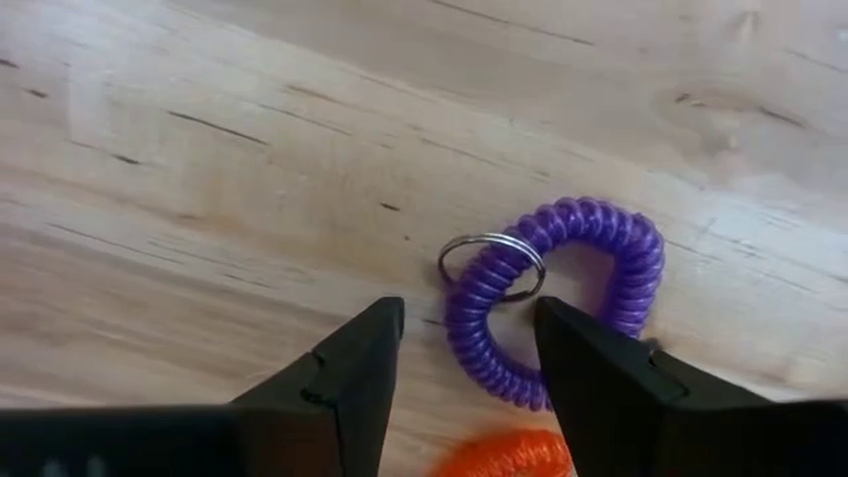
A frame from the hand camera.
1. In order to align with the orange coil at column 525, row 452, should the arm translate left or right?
right
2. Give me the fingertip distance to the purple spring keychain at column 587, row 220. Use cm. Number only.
3.7
